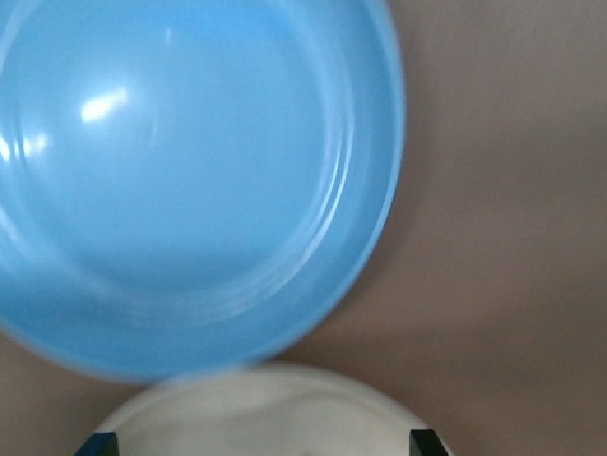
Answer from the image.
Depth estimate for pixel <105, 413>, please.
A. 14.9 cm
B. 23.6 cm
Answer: B
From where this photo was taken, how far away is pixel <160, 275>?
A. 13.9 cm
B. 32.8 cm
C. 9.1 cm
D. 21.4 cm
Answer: D
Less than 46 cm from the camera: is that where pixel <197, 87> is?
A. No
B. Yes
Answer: B
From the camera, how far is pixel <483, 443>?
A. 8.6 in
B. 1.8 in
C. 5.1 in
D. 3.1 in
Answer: A
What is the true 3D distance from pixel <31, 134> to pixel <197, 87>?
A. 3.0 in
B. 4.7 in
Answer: A
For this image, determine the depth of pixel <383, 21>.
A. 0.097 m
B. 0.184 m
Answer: B
